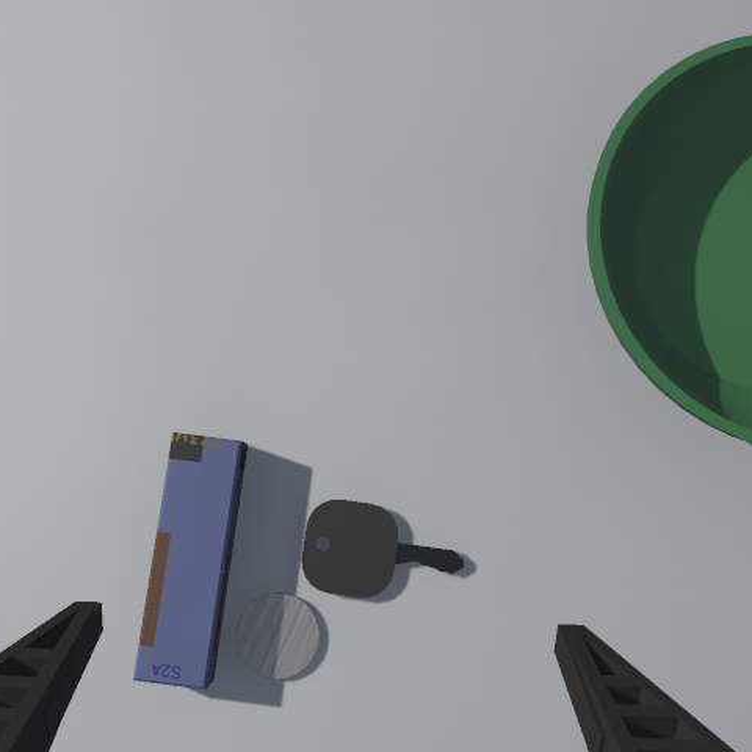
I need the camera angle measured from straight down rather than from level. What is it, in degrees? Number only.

9

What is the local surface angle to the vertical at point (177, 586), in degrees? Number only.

90

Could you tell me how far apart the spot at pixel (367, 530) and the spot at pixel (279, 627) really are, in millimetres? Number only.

35

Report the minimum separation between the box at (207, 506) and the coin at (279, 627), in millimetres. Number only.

4

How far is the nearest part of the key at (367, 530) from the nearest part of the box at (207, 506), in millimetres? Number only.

19

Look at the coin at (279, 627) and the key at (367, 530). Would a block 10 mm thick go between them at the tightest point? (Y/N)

N.

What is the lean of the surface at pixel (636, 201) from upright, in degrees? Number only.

50

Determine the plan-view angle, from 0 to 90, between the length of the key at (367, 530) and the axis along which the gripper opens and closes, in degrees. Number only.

5

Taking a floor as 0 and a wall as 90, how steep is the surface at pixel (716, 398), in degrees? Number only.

46

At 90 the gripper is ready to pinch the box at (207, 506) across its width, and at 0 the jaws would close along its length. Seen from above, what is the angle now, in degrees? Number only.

85

